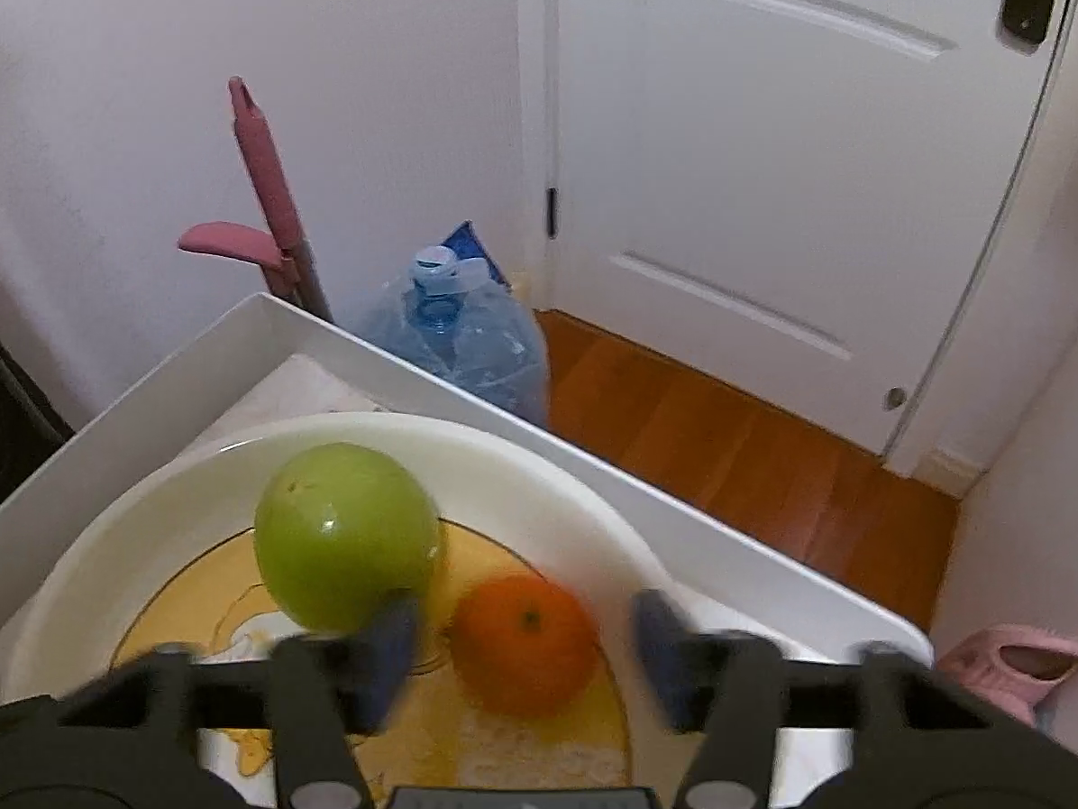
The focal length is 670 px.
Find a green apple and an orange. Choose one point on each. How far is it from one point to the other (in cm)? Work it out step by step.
Green apple: pixel (345, 537), depth ≈ 16.4 cm
Orange: pixel (525, 645), depth ≈ 16.5 cm
Difference in the image plane ≈ 5.3 cm
Depth difference = 16.5 − 16.4 = 0.1 cm
Total distance = √(difference in the image plane² + depth difference²) = √(5.3² + 0.1²) = 5.3 cm
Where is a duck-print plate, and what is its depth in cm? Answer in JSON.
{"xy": [88, 541], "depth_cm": 18.0}
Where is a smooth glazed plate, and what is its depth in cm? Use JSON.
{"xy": [151, 514], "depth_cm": 19.4}
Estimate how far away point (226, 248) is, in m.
0.419
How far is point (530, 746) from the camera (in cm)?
17.3
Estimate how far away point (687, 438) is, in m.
1.241
